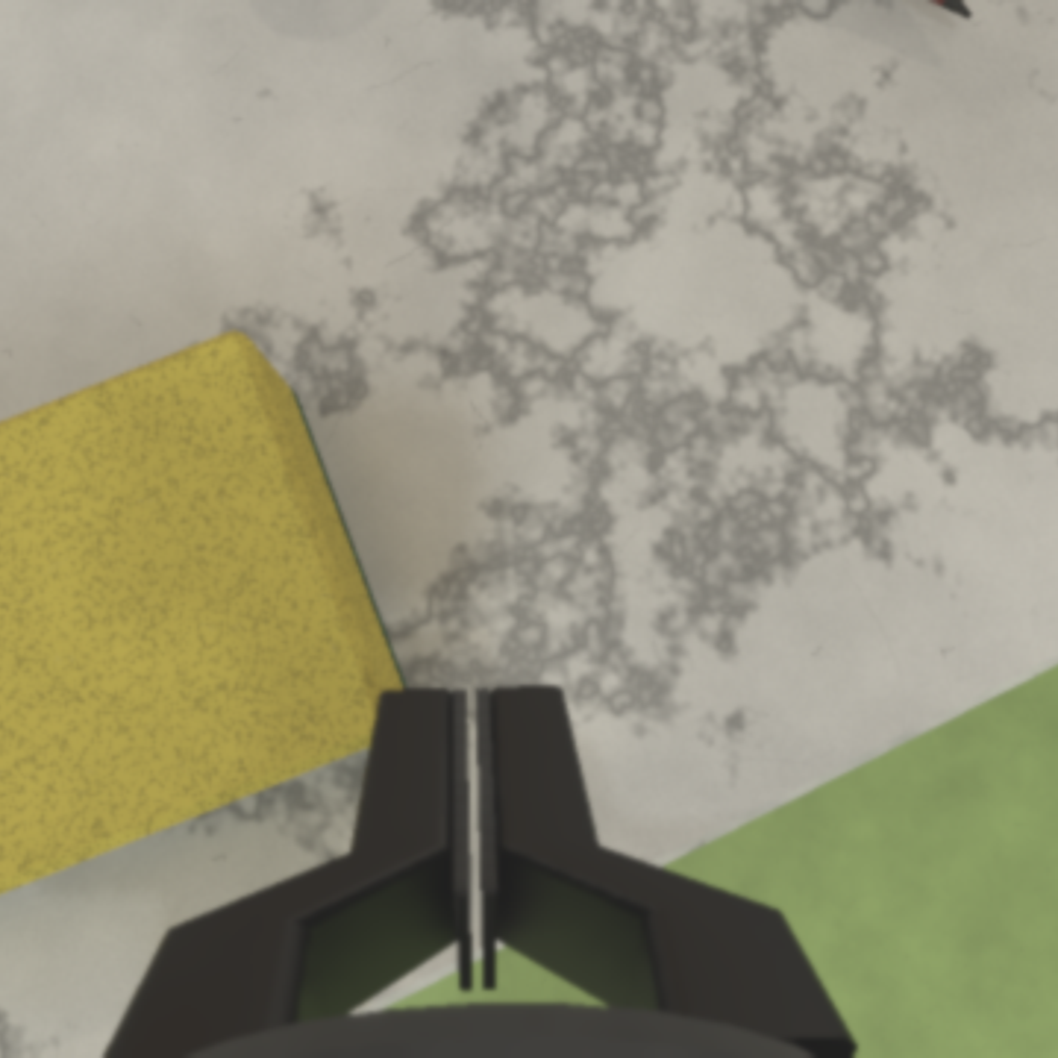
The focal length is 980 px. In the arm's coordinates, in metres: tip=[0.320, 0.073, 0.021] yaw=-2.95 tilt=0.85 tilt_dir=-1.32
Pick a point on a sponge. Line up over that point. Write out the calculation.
Sponge: pixel (7, 656)
Going straight down, the gripper lands at: (493, 720)
Error right in the image ~ -0.077 m
Error up in the image ~ 0.013 m
Image right, in the arm's axes = (cos(yaw), sin(yaw)) = (cos(-2.95), sin(-2.95)) = (-0.982, -0.190)
Image up, in the arm's axes = (-sin(yaw), cos(yaw)) = (0.190, -0.982)
Move = error right * image right + error up * image up = -0.077 * (-0.982, -0.190) + 0.013 * (0.190, -0.982) = (0.078, 0.002) m
New position = tip + move = (0.320, 0.073) + (0.078, 0.002) = (0.398, 0.075) m
Length of the move = sqrt(0.078**2 + 0.002**2) = 0.078 m
Lined up before the move (within 0.02 m)? 0.078 >= 0.02, so no
